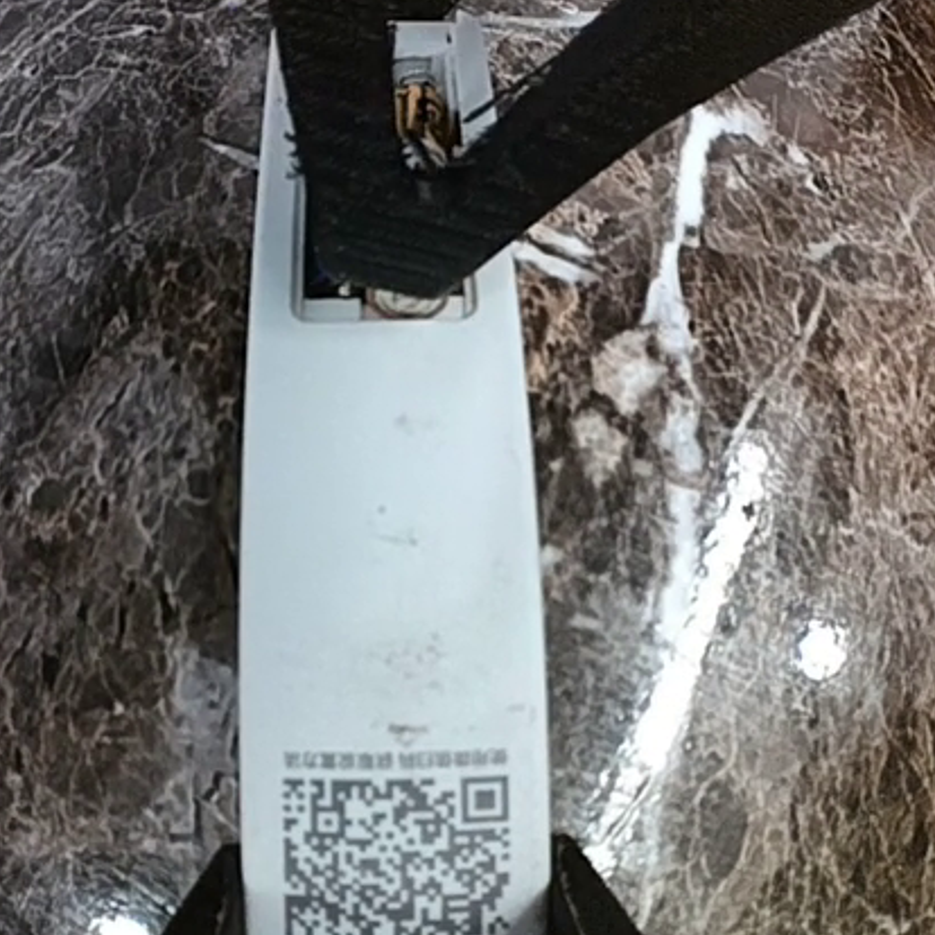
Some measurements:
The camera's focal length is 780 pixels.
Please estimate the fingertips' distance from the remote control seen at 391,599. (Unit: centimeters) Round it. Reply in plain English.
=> 4 cm away.
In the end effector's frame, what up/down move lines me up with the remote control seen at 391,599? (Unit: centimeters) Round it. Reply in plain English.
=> Move the gripper 4 cm up.
